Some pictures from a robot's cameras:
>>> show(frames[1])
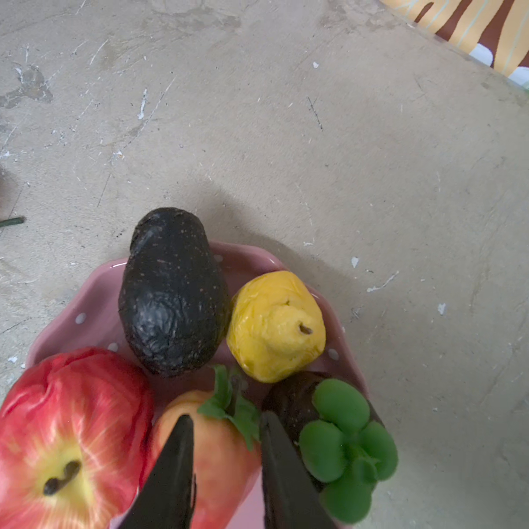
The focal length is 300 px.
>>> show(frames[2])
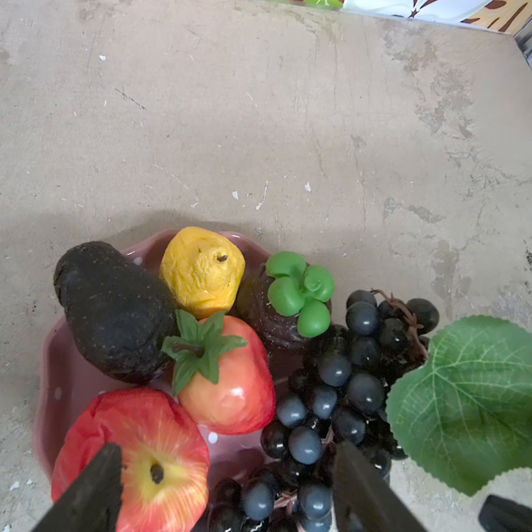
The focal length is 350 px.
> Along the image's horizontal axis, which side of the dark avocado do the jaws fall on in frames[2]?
right
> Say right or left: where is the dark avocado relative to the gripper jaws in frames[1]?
left
